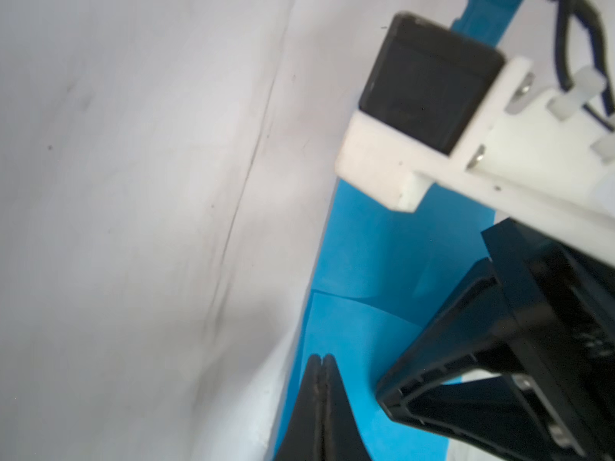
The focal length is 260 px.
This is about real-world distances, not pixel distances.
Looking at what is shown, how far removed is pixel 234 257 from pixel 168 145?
53 mm

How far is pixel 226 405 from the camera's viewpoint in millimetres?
116

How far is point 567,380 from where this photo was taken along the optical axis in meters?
0.067

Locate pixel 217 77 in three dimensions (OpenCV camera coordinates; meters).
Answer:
(-0.040, -0.064, 0.117)

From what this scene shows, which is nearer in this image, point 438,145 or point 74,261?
point 438,145

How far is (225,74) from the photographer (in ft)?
0.388

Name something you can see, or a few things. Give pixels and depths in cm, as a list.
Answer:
- paper (375, 247): 13.2 cm

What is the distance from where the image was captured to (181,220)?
11.3cm

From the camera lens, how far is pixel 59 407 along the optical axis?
0.341 ft

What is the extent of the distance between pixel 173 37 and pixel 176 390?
14.1cm

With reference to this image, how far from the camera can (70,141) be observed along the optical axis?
10.6 cm

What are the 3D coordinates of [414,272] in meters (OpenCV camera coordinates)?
(0.058, 0.021, 0.136)

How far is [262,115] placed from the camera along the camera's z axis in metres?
0.121

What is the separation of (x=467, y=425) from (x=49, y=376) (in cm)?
16.3

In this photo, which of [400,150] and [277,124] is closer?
[400,150]

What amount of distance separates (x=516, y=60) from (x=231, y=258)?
0.114 meters

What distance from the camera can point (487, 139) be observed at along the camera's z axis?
0.222ft

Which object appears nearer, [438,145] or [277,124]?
[438,145]
